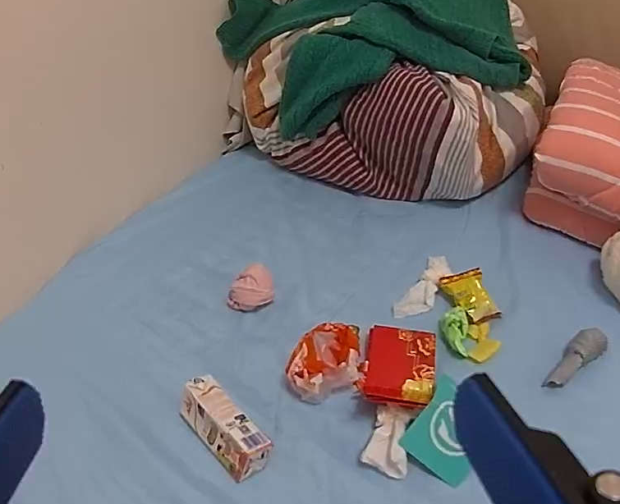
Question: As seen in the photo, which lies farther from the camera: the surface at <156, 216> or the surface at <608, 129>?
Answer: Between the surface at <156, 216> and the surface at <608, 129>, the greater distance from the camera belongs to the surface at <156, 216>.

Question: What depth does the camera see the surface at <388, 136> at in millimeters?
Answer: The camera depth at the surface at <388, 136> is 803mm.

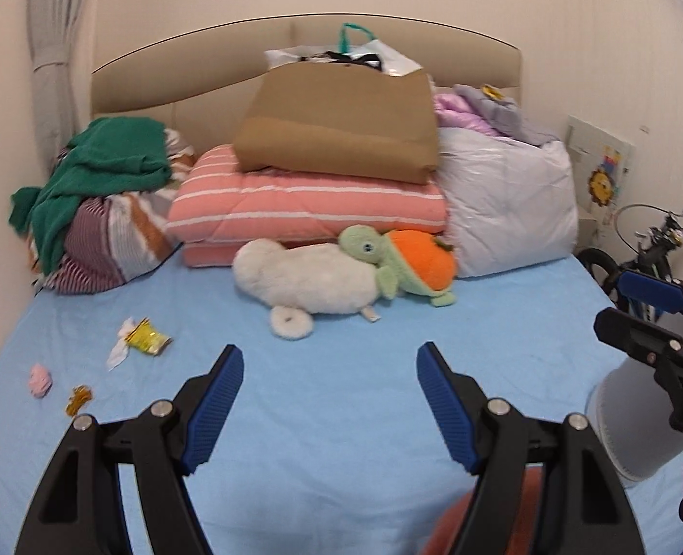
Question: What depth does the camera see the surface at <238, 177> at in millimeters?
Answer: The camera depth at the surface at <238, 177> is 587mm.

